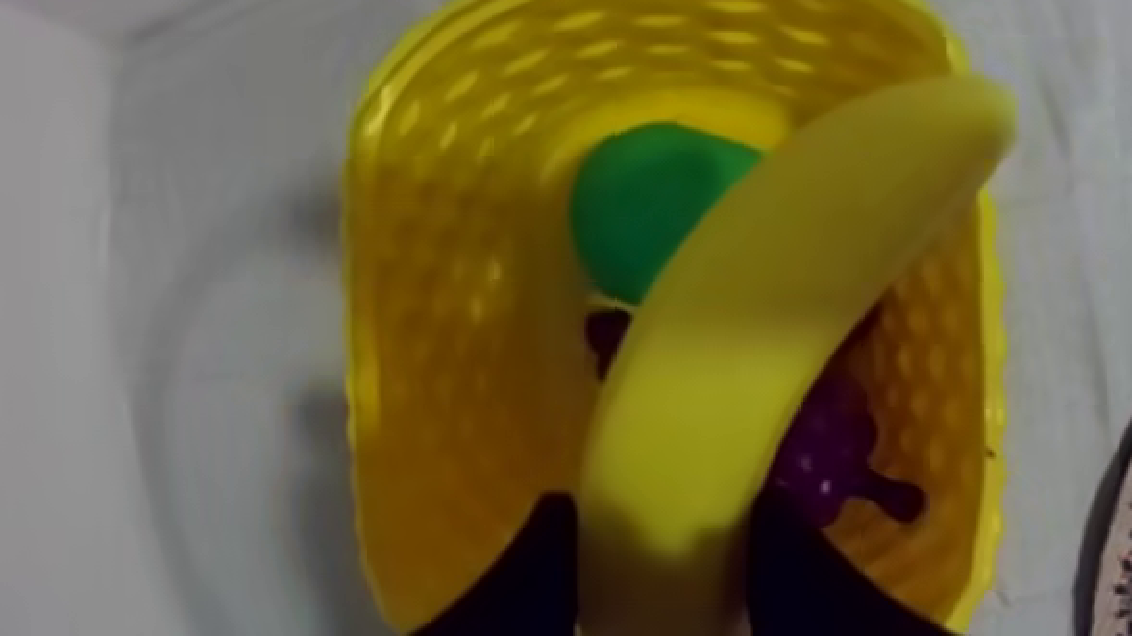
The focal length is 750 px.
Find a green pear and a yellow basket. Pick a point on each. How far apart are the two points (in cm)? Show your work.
Green pear: at (644, 202), depth ~ 25.3 cm
Yellow basket: at (433, 298), depth ~ 25.1 cm
Offset across the image ~ 8.0 cm
Depth offset = 25.3 - 25.1 = 0.2 cm
Straight-line distance = sqrt(offset across the image**2 + depth offset**2) = sqrt(8.0**2 + 0.2**2) = 8.0 cm
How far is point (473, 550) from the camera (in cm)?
24.1
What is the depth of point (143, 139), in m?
0.351
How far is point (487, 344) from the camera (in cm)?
27.4
